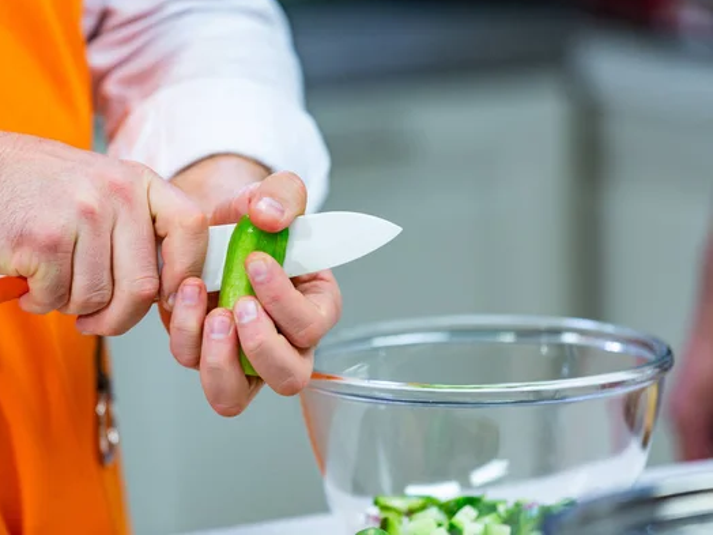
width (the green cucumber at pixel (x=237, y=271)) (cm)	3.0
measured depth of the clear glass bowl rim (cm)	95.7
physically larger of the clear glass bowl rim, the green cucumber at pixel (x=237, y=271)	clear glass bowl rim
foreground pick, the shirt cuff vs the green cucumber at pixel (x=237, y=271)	green cucumber
